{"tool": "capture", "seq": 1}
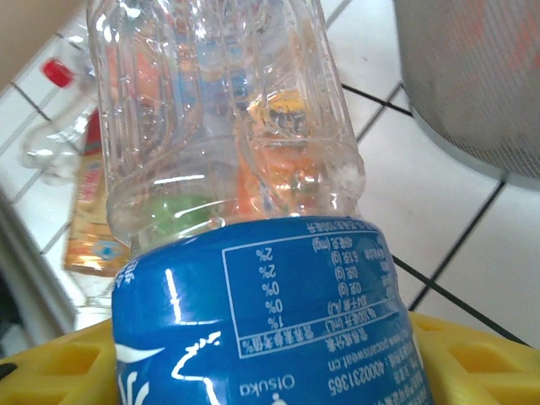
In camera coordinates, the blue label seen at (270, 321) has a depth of 5.1 cm.
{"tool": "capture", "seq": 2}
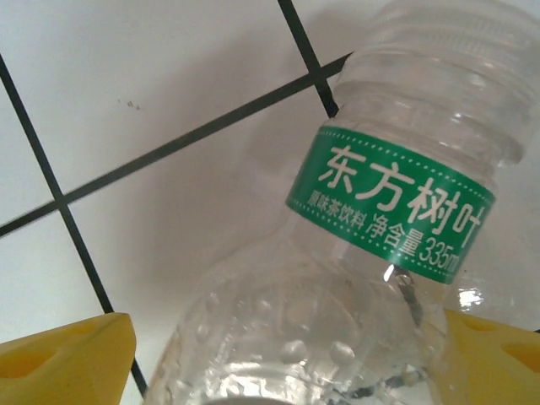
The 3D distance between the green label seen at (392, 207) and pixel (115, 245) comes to 9.3 cm.
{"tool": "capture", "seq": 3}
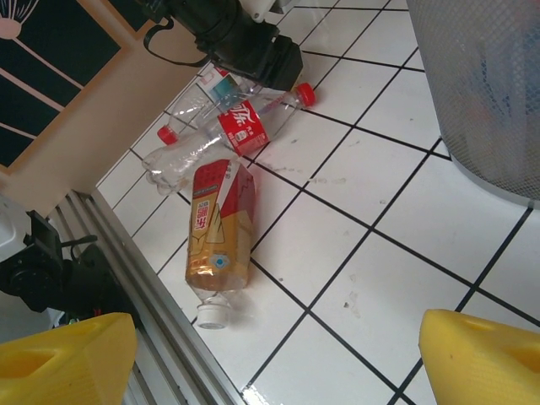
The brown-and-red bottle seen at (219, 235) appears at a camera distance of 33.3 cm.
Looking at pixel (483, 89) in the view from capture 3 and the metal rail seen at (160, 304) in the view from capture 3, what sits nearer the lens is pixel (483, 89) in the view from capture 3.
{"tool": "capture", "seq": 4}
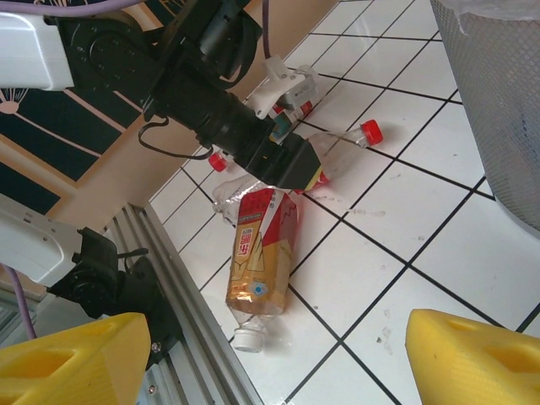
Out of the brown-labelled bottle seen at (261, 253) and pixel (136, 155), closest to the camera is the brown-labelled bottle seen at (261, 253).
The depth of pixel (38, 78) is 26.6 cm.
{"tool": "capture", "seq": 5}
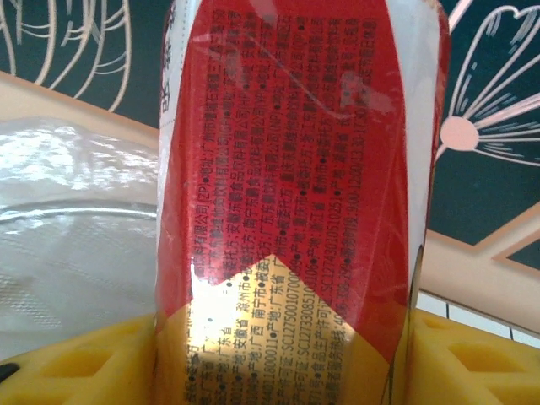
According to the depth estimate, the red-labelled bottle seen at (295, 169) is 6.5 cm from the camera.
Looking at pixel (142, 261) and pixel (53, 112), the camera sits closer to pixel (142, 261).
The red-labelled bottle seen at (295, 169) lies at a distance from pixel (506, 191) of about 36.1 cm.
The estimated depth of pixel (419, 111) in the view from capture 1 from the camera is 23.3 cm.
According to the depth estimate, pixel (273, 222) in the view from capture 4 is 37.9 cm from the camera.
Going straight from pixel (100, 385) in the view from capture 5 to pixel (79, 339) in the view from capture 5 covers 2.1 cm.
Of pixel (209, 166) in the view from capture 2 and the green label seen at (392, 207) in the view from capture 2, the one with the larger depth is pixel (209, 166) in the view from capture 2.
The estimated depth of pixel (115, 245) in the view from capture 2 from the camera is 11.8 cm.
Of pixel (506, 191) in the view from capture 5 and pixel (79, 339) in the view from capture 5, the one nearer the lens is pixel (79, 339) in the view from capture 5.
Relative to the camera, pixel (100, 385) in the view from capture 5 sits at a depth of 5.7 cm.
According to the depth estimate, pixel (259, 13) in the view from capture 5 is 6.4 cm from the camera.
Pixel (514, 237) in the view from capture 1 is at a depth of 19.9 cm.
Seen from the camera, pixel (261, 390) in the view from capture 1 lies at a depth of 4.8 cm.
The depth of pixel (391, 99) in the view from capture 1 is 26.2 cm.
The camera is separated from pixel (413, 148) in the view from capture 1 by 24.1 cm.
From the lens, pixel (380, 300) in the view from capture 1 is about 5.8 cm away.
